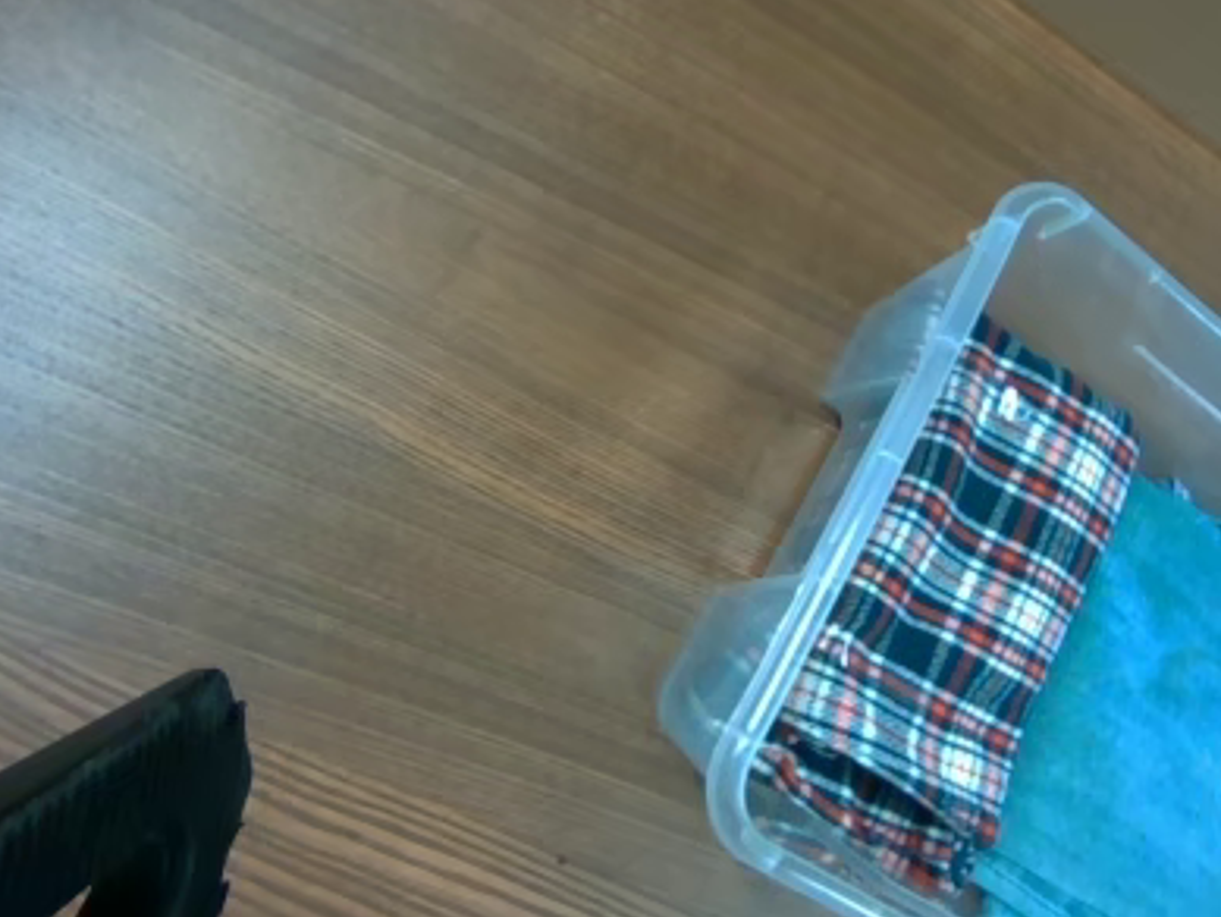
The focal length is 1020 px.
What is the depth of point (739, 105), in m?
0.510
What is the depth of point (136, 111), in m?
0.411
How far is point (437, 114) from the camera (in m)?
0.455
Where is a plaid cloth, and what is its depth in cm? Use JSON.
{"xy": [892, 739], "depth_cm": 41.3}
